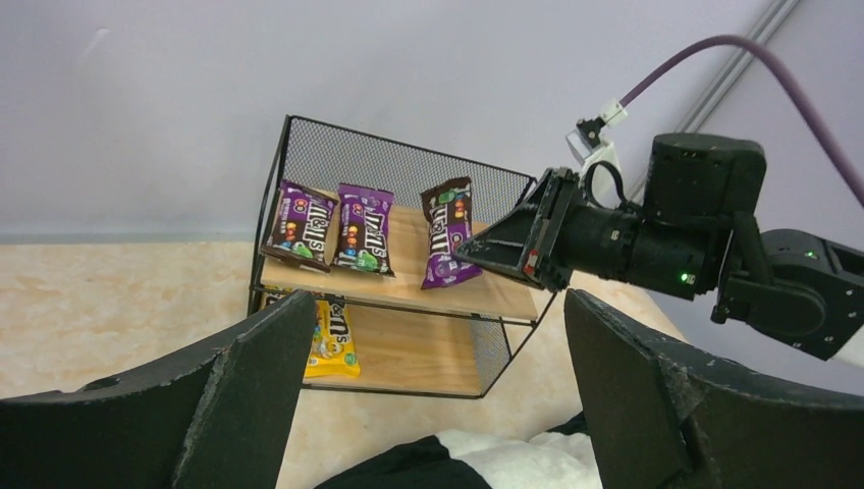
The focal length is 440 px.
Does the gripper move toward the yellow packet turned face-up when it travels right? (yes/no) Answer: no
In the image, does the purple packet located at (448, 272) appear up or down from the yellow packet turned face-up? Answer: up
